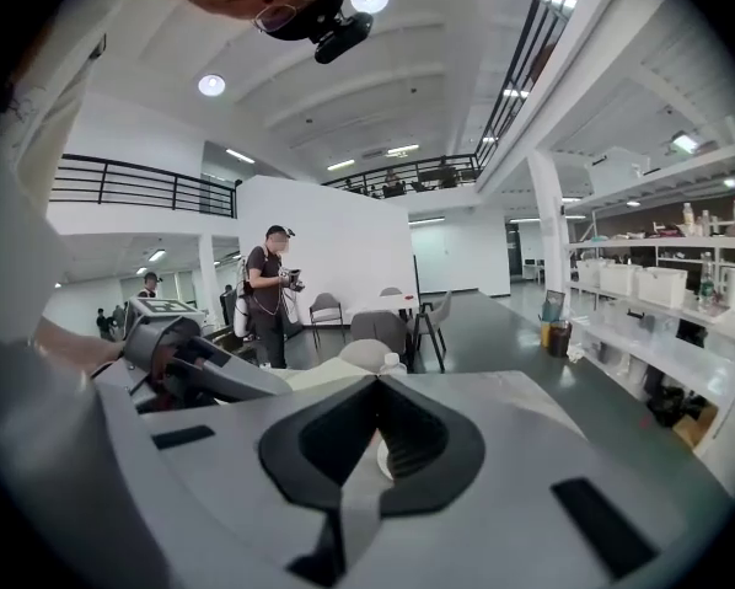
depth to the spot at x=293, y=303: 357.1 cm
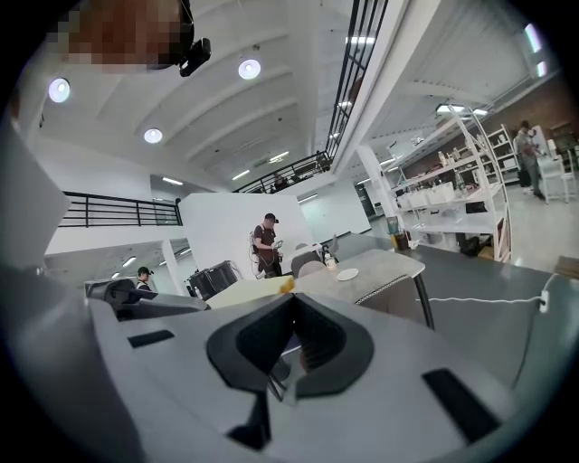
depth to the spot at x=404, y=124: 235.3 cm
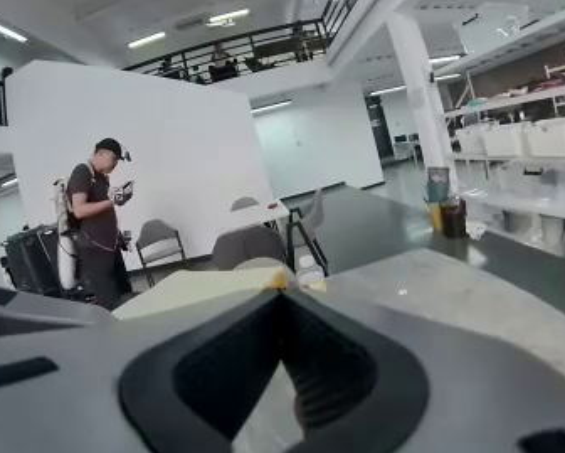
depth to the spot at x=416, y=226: 277.8 cm
